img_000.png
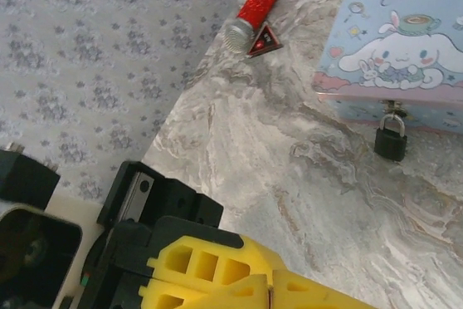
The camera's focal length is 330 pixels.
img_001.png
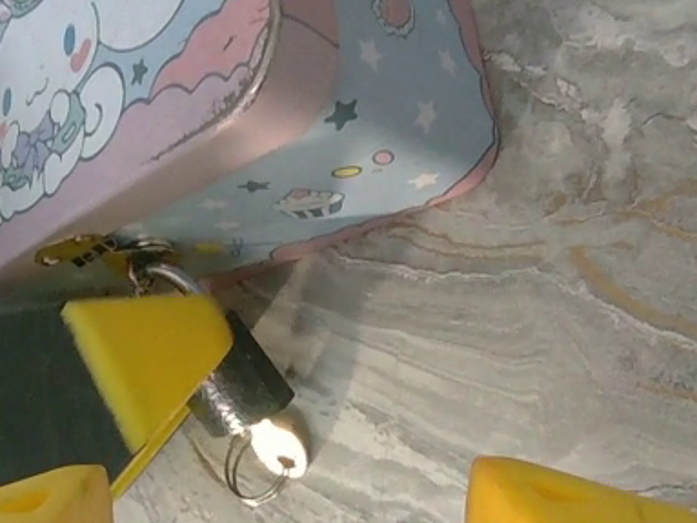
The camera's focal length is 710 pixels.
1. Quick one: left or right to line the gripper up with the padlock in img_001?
left
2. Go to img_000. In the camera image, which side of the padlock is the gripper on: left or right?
left
